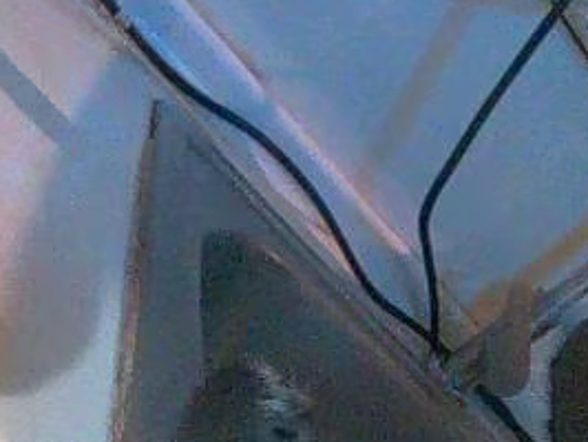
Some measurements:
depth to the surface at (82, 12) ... 41.4 cm.
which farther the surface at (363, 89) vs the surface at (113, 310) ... The surface at (363, 89).
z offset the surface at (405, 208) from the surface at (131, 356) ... 33.9 cm.
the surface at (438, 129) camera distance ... 54.4 cm.
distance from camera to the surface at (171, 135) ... 39.1 cm.
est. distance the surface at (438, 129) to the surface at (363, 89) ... 5.2 cm.
